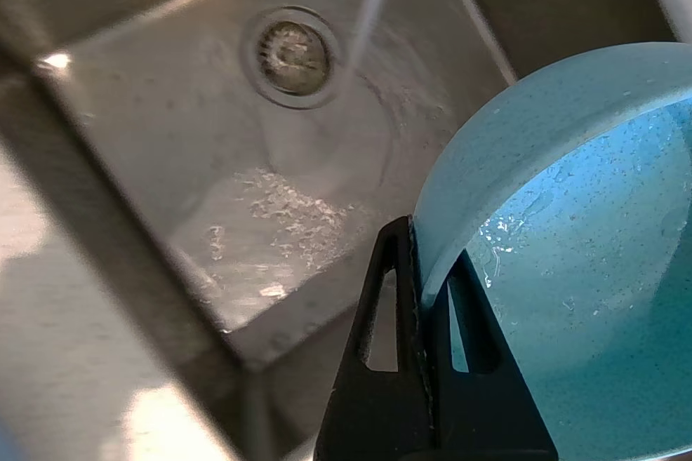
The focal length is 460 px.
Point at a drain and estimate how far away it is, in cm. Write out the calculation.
Position in the image: (290, 50)
Edges: (244, 49), (334, 64)
Apparent size = √((334 - 244)² + (64 - 49)²) = 91 px
True size ≈ 10.0 cm
Distance from the camera = focal length · true size / apparent size = 460 · 10.0 / 91 = 50.5 cm
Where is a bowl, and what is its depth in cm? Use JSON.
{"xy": [621, 186], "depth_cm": 15.1}
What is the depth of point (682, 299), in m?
0.155
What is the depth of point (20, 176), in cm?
25.3
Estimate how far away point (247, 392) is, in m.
0.448
